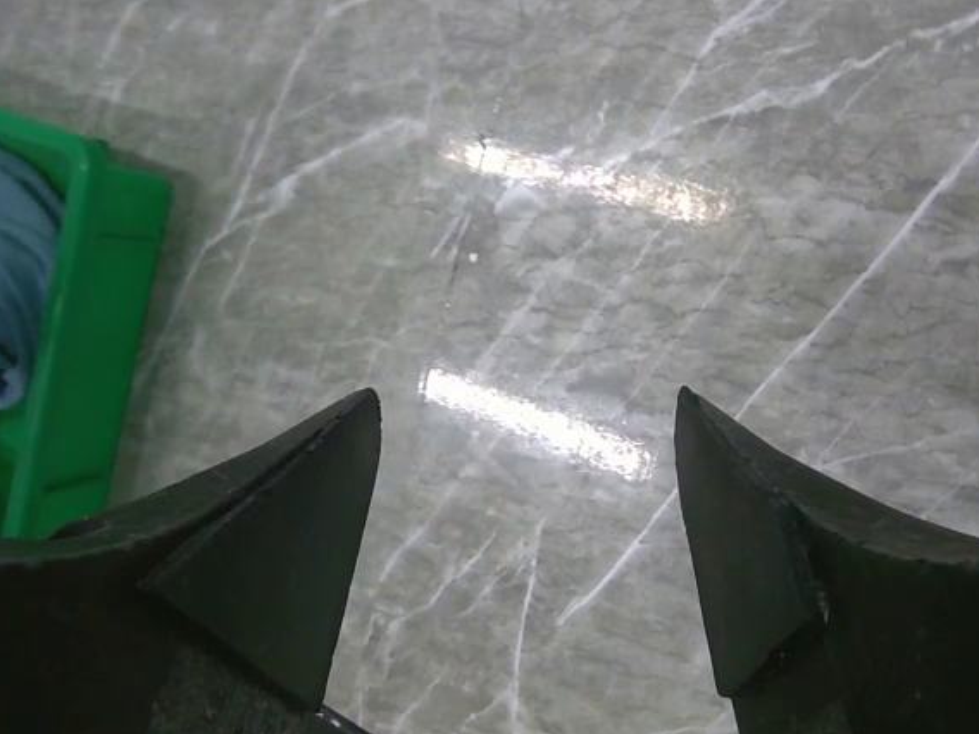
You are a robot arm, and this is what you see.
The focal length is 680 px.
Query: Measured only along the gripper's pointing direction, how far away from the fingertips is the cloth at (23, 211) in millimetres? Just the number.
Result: 231
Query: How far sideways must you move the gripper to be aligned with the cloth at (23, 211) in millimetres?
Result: left: 317
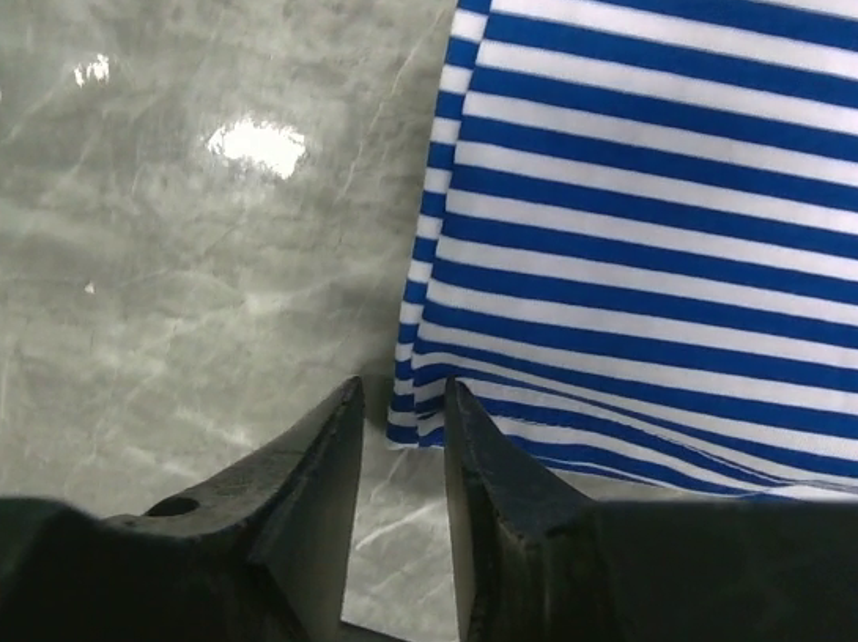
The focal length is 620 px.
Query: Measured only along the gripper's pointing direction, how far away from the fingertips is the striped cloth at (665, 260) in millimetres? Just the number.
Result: 13
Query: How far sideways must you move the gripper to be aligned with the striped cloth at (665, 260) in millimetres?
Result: right: 57
